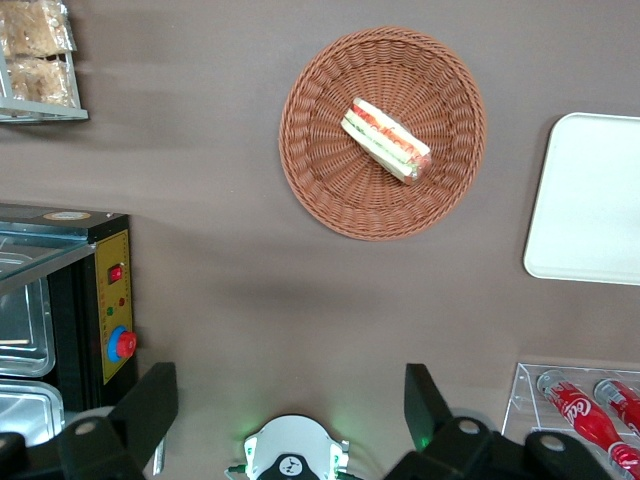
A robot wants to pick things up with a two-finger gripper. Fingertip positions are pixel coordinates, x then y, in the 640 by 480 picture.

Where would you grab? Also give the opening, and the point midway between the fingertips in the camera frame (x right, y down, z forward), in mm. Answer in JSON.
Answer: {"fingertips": [[366, 159], [402, 118]], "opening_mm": 71, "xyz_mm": [83, -144, 524]}

